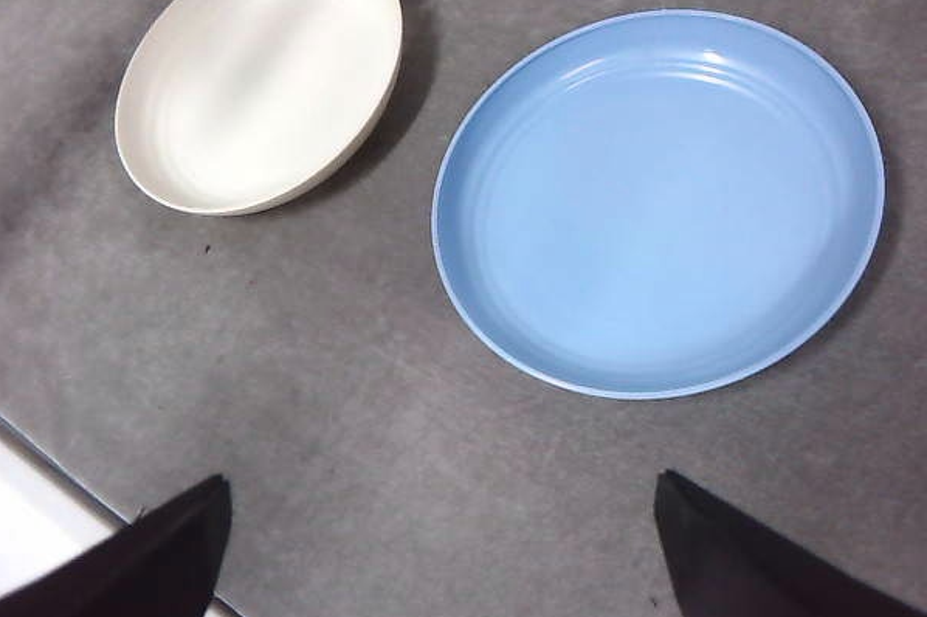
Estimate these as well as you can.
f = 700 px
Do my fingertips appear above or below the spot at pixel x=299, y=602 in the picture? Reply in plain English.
In the picture, the fingertips are above the spot at pixel x=299, y=602.
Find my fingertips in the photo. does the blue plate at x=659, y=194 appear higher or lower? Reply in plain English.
The blue plate at x=659, y=194 is higher in the photo.
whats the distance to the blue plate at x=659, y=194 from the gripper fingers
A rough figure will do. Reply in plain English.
Looks like 26 centimeters.
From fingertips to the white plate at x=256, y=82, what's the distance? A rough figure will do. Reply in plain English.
My estimate: 39 centimeters.
